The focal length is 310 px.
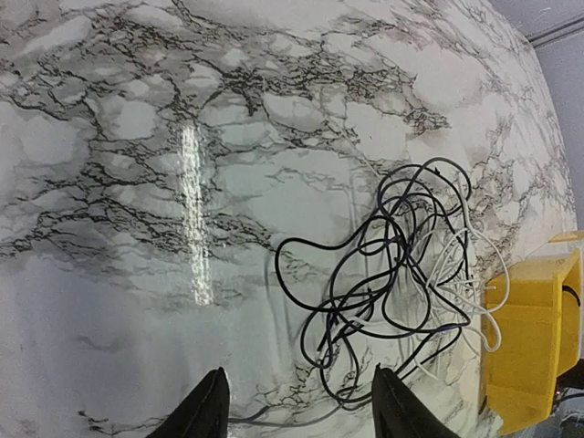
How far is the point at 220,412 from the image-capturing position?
8.2cm

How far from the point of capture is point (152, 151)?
0.134 m

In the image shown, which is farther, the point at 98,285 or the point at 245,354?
the point at 245,354

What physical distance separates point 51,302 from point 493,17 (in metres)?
0.685

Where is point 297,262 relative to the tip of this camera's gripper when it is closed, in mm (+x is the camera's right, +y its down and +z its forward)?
(-1, -33, 72)

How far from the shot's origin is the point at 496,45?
36.7 cm

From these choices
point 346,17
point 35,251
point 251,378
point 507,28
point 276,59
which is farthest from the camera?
point 507,28

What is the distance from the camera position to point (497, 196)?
0.285 metres

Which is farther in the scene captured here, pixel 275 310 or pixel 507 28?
pixel 507 28

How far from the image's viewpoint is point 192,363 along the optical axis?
0.438 feet

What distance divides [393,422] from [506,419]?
28.1cm

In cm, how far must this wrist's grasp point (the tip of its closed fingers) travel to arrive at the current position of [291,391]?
7.5

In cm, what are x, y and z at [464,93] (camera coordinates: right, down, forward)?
(17.7, -14.0, 27.6)

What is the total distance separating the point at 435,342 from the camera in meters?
0.216

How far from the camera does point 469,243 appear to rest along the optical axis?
0.247m

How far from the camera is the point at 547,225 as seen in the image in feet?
1.229

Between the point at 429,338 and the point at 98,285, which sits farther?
the point at 429,338

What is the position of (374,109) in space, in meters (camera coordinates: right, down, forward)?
(0.055, -0.083, 0.204)

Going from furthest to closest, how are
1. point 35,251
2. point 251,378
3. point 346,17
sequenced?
point 346,17
point 251,378
point 35,251

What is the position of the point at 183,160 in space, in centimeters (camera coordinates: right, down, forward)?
(-5.5, -3.2, 14.1)

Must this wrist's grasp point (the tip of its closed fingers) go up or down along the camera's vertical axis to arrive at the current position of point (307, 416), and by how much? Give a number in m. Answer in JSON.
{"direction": "down", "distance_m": 0.060}

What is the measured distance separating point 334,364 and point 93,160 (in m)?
0.171

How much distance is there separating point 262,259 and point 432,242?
0.138 m

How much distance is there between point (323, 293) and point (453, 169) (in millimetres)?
168

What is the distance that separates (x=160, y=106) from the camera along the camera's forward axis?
0.449 ft

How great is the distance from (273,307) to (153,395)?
77 mm

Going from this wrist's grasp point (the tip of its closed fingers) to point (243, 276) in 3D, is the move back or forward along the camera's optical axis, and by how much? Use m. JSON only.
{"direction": "forward", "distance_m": 0.057}
